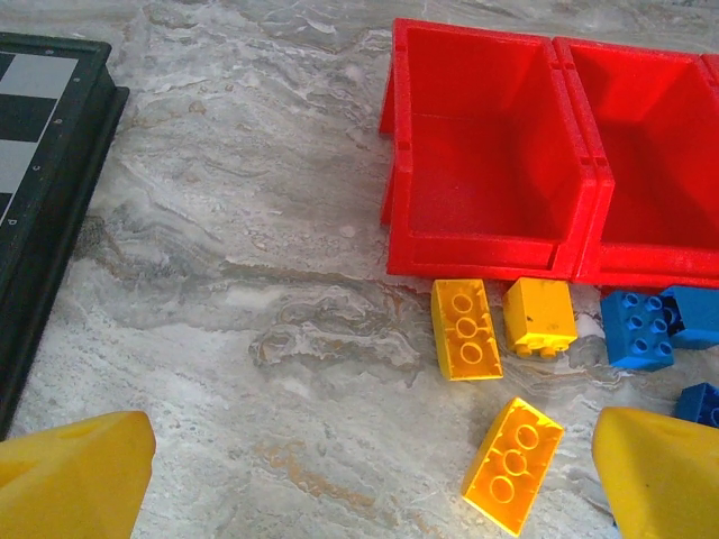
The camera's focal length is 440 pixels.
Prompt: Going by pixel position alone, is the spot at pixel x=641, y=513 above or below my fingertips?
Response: Below.

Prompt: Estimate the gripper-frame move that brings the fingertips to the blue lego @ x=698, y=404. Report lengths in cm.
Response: 19.6 cm to the right, 11.3 cm down, 13.4 cm forward.

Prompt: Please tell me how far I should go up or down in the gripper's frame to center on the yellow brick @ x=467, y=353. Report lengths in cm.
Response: 8.9 cm down.

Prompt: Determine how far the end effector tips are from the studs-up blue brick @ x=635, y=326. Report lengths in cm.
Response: 25.9 cm.

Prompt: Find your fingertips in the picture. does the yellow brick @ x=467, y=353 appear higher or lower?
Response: Higher.

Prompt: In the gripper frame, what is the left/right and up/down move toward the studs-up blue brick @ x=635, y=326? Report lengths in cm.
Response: 17.2 cm to the right, 8.3 cm down.

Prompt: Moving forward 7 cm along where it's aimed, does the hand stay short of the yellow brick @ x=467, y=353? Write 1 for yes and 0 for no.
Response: 1

